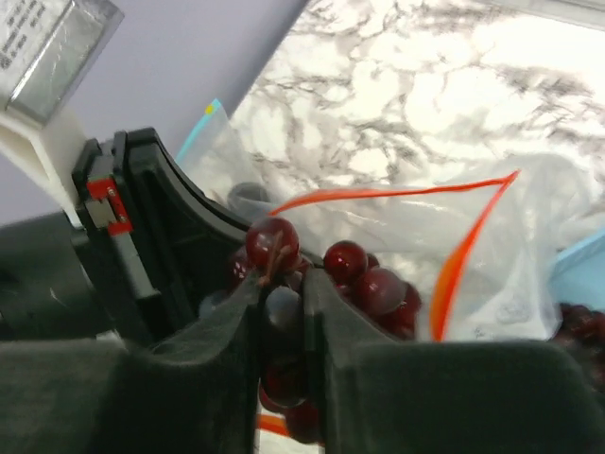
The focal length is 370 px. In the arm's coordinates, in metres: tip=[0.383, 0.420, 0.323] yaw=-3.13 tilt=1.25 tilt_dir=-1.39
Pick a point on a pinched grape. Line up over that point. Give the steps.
Pinched grape: at (345, 259)
Spot straight below the gripper: (287, 274)
Gap right in the picture ~ 0.013 m
Gap up in the picture ~ 0.012 m
Picture right, in the arm's axes = (cos(yaw), sin(yaw)) = (cos(-3.13), sin(-3.13)) = (-1.000, -0.012)
Picture up, in the arm's axes = (-sin(yaw), cos(yaw)) = (0.012, -1.000)
Move = gap right * picture right + gap up * picture up = 0.013 * (-1.000, -0.012) + 0.012 * (0.012, -1.000) = (-0.013, -0.012) m
New position = tip + move = (0.383, 0.420) + (-0.013, -0.012) = (0.370, 0.408) m
Distance to move = sqrt((-0.013)**2 + (-0.012)**2) = 0.018 m
Lined up to begin with (within 0.02 m)? 0.018 < 0.02, so yes
